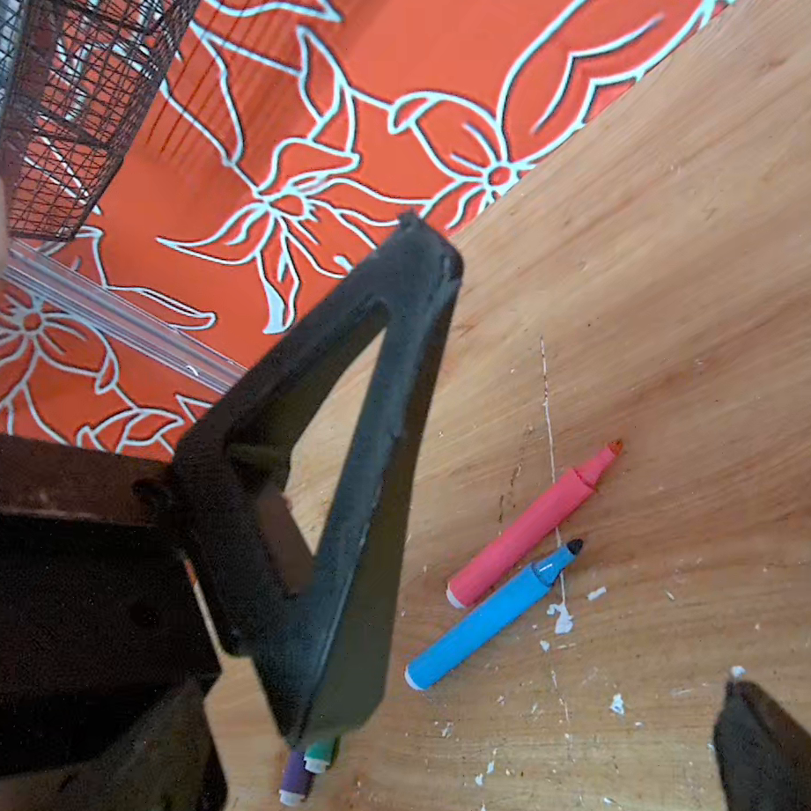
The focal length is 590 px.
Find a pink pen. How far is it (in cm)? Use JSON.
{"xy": [467, 588], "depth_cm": 31.3}
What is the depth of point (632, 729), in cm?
22.3
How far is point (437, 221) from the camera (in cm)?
61.5
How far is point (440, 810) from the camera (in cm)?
27.4
